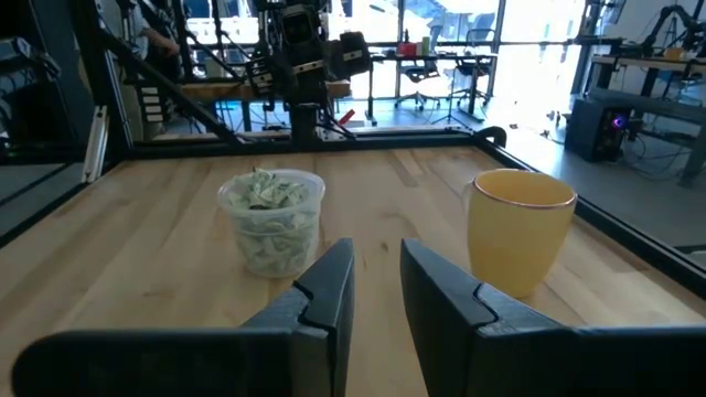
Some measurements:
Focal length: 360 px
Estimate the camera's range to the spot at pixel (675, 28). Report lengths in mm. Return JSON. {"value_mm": 3025}
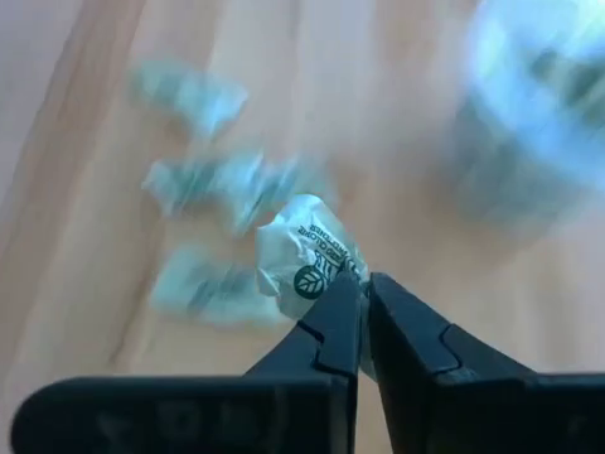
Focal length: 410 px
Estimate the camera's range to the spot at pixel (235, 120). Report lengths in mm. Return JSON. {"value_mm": 214}
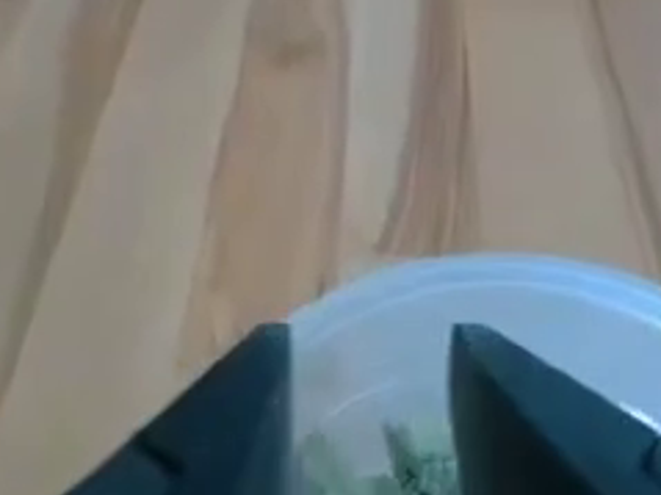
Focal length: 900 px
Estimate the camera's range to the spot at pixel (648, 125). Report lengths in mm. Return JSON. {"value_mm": 319}
